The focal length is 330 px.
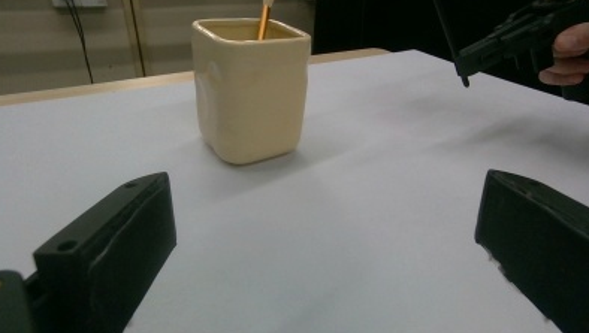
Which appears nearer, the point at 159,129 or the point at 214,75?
the point at 214,75

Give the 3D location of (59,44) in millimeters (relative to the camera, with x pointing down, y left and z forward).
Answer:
(-447, 859, 1164)

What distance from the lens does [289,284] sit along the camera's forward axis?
197 mm

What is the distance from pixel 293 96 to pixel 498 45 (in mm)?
209

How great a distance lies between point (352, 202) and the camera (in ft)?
0.872

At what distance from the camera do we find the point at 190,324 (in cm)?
17.1

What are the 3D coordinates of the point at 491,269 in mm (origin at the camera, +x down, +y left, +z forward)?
(70, -133, 220)

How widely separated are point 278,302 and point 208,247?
0.200 feet

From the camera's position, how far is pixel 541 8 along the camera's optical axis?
0.314 m

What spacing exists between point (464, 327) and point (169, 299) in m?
0.167

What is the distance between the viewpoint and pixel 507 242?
79 millimetres

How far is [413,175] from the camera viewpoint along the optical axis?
30.4 cm

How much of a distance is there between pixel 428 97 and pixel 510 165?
171 mm

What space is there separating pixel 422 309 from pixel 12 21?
1445 millimetres

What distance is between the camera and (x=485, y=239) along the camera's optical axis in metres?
0.087

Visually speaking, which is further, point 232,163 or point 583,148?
point 583,148

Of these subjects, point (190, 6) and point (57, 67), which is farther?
point (190, 6)

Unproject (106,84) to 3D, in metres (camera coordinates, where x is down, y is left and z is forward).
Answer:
(-0.121, 0.276, 0.472)

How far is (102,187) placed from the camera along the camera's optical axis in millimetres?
255

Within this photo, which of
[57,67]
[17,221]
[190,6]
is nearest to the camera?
[17,221]

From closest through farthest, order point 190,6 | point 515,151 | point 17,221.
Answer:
point 17,221 < point 515,151 < point 190,6

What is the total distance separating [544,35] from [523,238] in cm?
32.2

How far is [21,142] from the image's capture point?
0.970 feet
